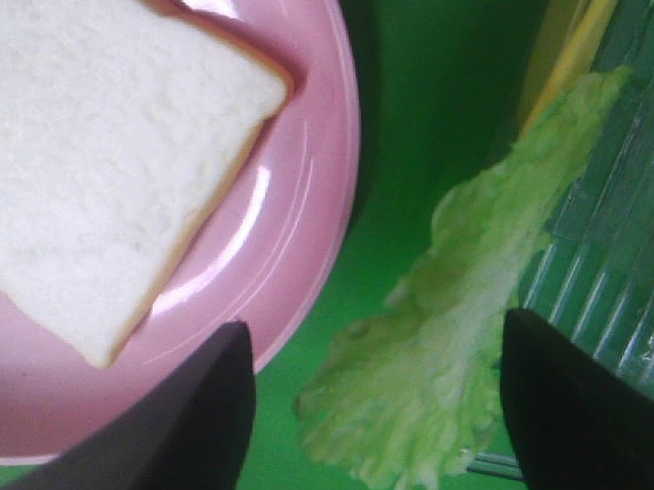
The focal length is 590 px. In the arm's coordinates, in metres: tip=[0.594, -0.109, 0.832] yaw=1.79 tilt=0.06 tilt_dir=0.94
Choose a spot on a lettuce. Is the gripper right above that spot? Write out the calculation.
Lettuce: at (463, 333)
Where the gripper would land: (369, 357)
Gap right in the picture ≈ 0.025 m
Gap up in the picture ≈ -0.012 m (as if seen from straight overhead; perspective puts the point's pixel above the landing spot)
Picture right, in the arm's axes = (cos(yaw), sin(yaw)) = (cos(1.79), sin(1.79)) = (-0.217, 0.976)
Picture up, in the arm's axes = (-sin(yaw), cos(yaw)) = (-0.976, -0.217)
Move = gap right × picture right + gap up × picture up = 0.025 × (-0.217, 0.976) + (-0.012) × (-0.976, -0.217) = (0.006, 0.027) m
New position = tip + move = (0.594, -0.109) + (0.006, 0.027) = (0.600, -0.082) m
Length of the move = √(0.006² + 0.027²) = 0.028 m
Lined up (within 0.02 m)? 0.028 ≥ 0.02, so no
